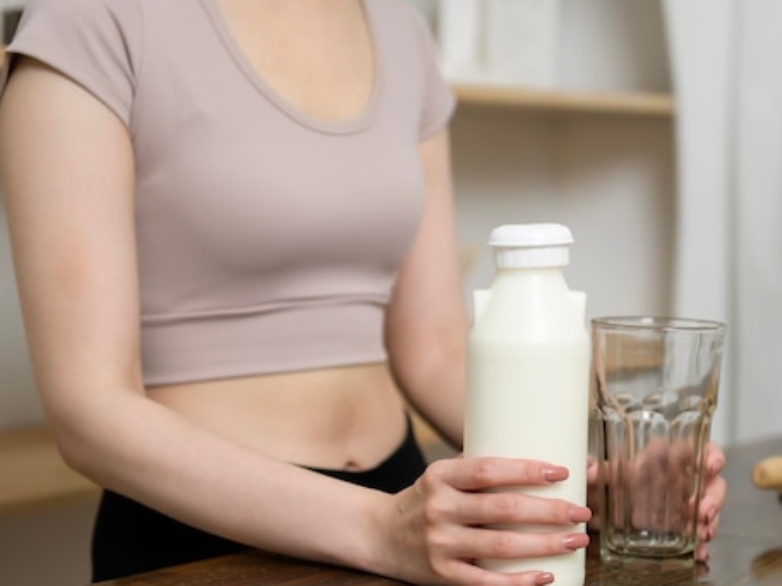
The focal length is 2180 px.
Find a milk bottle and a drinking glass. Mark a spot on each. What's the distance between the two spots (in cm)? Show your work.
Milk bottle: at (532, 381), depth ≈ 121.8 cm
Drinking glass: at (652, 432), depth ≈ 133.8 cm
Gap in the image plane ≈ 8.7 cm
Depth gap = 133.8 − 121.8 = 12.0 cm
Straight-line distance = √(gap in the image plane² + depth gap²) = √(8.7² + 12.0²) = 14.8 cm
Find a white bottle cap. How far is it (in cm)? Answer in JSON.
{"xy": [532, 245], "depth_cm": 120.5}
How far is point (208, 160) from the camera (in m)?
1.53
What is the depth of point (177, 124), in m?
1.51
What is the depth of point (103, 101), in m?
1.47
